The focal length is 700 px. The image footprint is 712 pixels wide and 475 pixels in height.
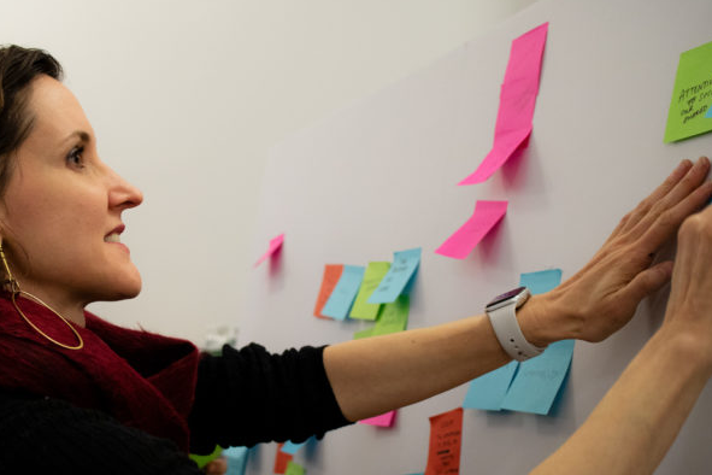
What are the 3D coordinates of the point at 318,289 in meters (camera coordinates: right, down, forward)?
(-0.07, 0.10, 1.37)

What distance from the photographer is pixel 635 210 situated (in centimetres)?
70

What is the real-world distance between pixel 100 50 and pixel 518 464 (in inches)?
71.4

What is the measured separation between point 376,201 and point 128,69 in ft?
4.15

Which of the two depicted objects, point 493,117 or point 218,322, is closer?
point 493,117

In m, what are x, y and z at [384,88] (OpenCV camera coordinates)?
(0.05, -0.27, 1.27)

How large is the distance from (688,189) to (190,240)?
1757mm

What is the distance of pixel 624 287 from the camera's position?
2.22ft

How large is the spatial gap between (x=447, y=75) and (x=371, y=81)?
1.48 m

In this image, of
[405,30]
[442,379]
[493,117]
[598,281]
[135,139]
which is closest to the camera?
[598,281]

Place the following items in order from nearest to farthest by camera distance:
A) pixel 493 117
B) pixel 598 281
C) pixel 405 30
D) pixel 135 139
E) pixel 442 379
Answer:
pixel 598 281 < pixel 442 379 < pixel 493 117 < pixel 135 139 < pixel 405 30

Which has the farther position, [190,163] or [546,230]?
[190,163]

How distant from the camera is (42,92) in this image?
803 mm

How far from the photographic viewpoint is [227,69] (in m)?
2.32

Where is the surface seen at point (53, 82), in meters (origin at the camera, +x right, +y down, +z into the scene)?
(-0.35, -0.18, 0.83)

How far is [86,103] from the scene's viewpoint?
2098mm

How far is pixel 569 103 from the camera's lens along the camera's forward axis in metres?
0.84

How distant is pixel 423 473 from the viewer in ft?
3.22

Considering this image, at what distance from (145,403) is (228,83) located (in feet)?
5.74

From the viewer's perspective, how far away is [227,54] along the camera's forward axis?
232 centimetres

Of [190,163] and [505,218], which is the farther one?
[190,163]

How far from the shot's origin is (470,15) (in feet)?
8.96

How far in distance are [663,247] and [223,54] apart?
1.89 meters
